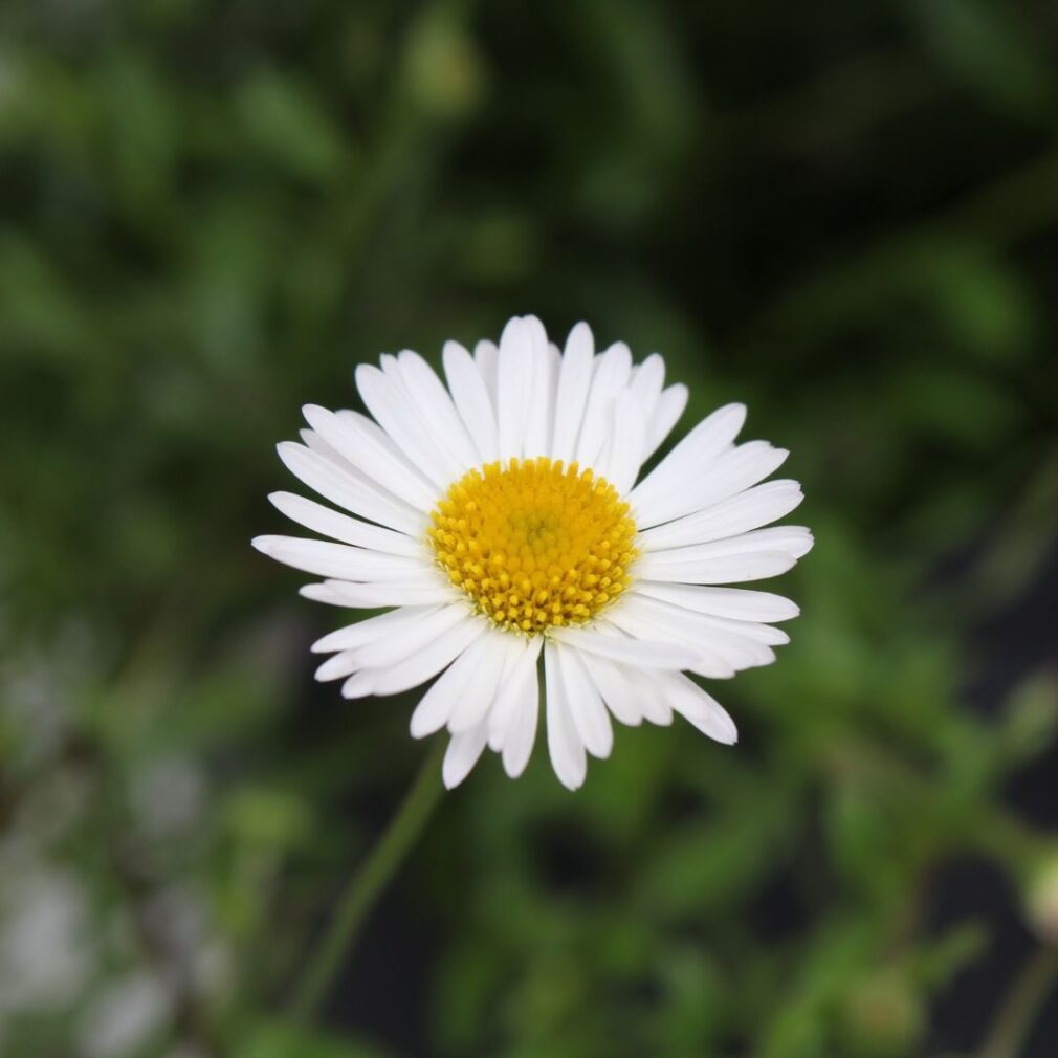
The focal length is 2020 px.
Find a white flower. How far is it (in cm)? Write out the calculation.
Pixel: (537, 545)
Edges: (276, 494), (796, 609)
Size in the image = √((796 - 276)² + (609 - 494)²) = 533 px
Actual size ≈ 2.1 cm
Distance from the camera = focal length · actual size / size in the image = 2020 · 2.1 / 533 = 8.0 cm
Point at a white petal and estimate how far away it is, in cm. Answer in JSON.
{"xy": [338, 559], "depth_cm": 7.5}
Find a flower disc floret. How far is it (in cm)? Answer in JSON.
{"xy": [534, 543], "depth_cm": 8.1}
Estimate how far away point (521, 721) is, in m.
0.070
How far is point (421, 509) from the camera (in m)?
0.081
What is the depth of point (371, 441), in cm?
7.9
